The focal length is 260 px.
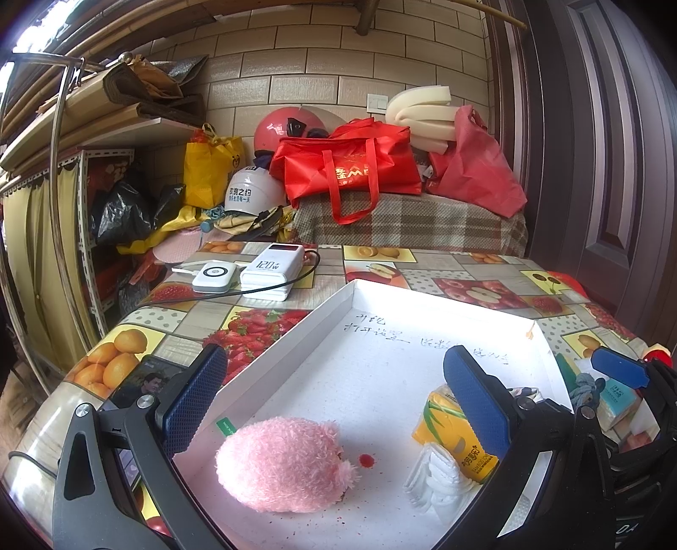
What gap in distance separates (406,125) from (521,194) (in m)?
0.41

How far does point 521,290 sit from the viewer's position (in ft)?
1.36

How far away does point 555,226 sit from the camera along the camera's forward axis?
0.65 meters

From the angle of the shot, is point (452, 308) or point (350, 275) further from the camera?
point (350, 275)

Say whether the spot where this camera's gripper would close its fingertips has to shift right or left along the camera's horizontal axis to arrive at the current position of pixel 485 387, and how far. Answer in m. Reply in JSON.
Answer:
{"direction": "right", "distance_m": 0.052}

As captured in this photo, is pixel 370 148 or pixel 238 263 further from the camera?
pixel 370 148

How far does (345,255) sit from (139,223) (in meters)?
0.67

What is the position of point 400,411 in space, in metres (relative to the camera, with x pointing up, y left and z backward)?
(-0.108, -0.053, -0.184)

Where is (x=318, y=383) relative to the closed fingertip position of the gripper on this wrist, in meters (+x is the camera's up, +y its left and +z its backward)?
(-0.058, 0.014, -0.082)

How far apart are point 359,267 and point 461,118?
21.68 inches

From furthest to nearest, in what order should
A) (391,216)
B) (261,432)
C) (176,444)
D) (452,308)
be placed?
(391,216) > (452,308) > (261,432) > (176,444)

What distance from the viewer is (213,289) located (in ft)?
1.14

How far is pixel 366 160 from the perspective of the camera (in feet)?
2.01

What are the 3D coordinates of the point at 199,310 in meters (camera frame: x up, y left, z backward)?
(-0.044, 0.176, -0.306)

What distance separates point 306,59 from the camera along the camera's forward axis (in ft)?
2.53

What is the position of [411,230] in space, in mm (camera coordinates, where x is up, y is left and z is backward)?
(129, -214, -699)

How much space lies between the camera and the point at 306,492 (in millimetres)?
91

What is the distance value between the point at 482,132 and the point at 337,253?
1.902ft

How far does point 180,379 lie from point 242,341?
196 millimetres

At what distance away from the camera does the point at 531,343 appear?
0.24 meters

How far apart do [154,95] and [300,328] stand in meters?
0.85

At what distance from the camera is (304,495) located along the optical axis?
0.09 meters

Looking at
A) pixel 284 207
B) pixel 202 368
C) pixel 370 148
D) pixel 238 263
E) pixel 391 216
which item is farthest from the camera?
pixel 284 207

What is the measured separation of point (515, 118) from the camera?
0.64 metres

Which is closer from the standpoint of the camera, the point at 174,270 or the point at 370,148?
the point at 174,270

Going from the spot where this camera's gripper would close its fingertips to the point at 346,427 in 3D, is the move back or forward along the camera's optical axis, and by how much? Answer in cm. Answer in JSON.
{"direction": "forward", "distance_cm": 3.9}

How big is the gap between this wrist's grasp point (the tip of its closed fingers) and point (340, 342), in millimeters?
145
